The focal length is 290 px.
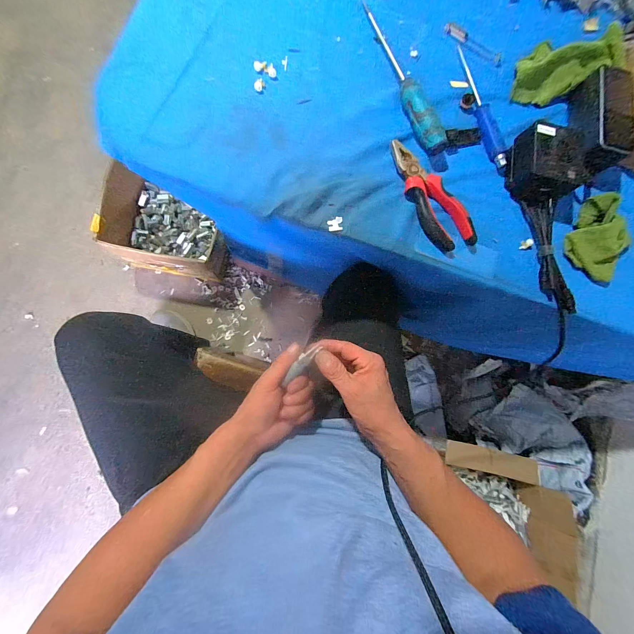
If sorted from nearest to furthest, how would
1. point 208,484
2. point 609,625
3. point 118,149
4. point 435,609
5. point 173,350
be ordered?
point 435,609, point 208,484, point 118,149, point 173,350, point 609,625

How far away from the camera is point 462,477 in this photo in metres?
0.81

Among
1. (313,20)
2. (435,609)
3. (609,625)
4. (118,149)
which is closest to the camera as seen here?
(435,609)

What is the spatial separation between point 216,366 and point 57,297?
2.436 ft

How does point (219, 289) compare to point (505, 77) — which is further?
point (219, 289)

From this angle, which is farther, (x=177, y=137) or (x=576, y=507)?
(x=576, y=507)

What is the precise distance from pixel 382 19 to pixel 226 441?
603 mm

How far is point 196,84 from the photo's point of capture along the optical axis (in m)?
0.36

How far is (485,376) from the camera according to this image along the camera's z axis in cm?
88.1

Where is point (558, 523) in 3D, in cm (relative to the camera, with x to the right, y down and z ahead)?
(61.4, 52.3, 72.4)

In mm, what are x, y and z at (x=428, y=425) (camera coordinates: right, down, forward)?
(363, 355, 930)

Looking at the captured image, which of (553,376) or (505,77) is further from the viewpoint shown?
(553,376)

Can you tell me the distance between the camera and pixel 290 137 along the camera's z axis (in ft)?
1.21

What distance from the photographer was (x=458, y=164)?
0.40 metres

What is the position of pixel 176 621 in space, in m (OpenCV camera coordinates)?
(-0.106, 0.229, 0.215)

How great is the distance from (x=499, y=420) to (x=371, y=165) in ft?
2.81

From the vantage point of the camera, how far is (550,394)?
78.5 cm

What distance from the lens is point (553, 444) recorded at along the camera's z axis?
2.574ft

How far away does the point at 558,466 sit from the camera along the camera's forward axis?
77.2 centimetres

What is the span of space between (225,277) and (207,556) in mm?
801

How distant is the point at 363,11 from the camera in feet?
1.33

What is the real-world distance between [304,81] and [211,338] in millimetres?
740

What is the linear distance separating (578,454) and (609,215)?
672 mm
